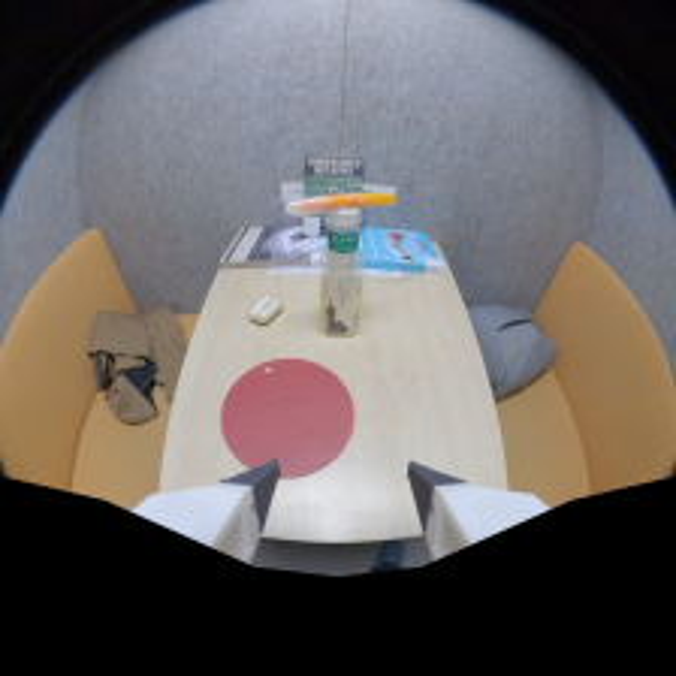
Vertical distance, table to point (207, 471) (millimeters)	0
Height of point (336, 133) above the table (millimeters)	291
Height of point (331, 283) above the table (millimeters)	105
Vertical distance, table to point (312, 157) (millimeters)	226
